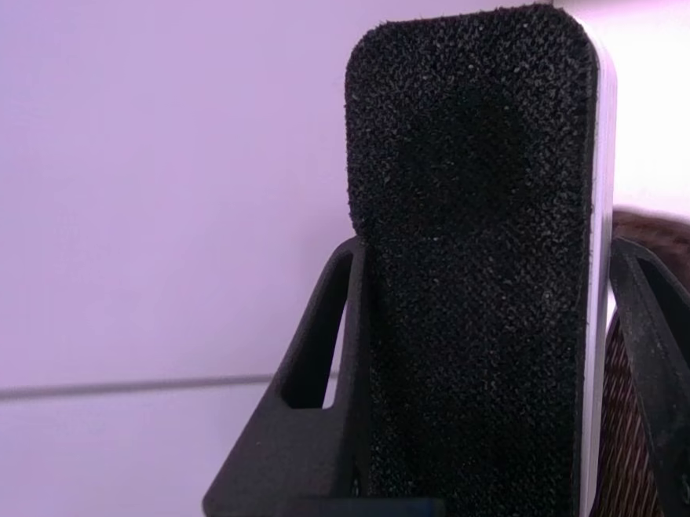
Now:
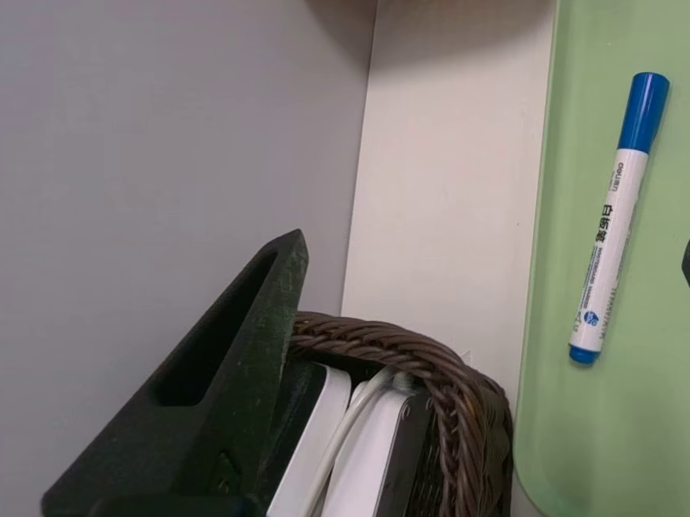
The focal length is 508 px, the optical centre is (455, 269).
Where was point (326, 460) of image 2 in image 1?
hidden
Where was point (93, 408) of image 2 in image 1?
hidden
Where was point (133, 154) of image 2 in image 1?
hidden
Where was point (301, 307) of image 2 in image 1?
hidden
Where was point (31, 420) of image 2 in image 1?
[305, 283]
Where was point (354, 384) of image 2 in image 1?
hidden
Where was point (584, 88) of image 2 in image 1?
out of view
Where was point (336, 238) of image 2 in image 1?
hidden
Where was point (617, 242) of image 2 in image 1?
out of view
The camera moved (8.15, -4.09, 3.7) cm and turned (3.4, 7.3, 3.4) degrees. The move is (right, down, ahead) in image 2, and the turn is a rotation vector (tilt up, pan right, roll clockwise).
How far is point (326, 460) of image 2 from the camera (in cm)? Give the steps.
Match in image 1: hidden, so can't triangulate
Depth ≈ 26.7 cm
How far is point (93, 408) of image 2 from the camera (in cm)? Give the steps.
Match in image 1: hidden, so can't triangulate
Depth ≈ 25.8 cm
